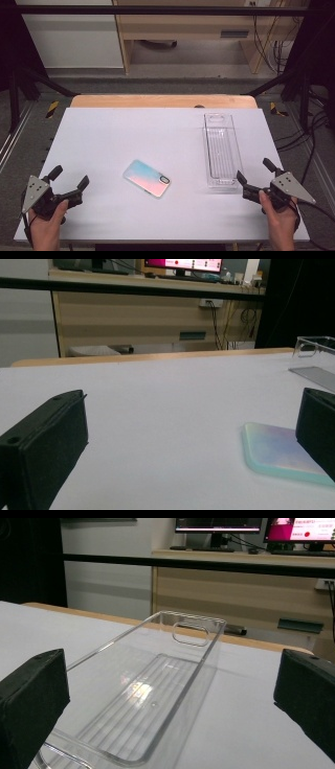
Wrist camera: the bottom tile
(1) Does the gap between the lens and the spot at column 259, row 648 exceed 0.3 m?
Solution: yes
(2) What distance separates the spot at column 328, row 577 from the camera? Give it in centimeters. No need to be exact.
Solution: 95 cm
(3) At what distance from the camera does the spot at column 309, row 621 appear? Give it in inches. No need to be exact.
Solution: 52 in
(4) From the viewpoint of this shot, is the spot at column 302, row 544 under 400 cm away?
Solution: yes
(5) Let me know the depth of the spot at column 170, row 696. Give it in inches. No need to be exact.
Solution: 11 in
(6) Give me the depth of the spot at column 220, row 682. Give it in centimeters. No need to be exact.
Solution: 31 cm
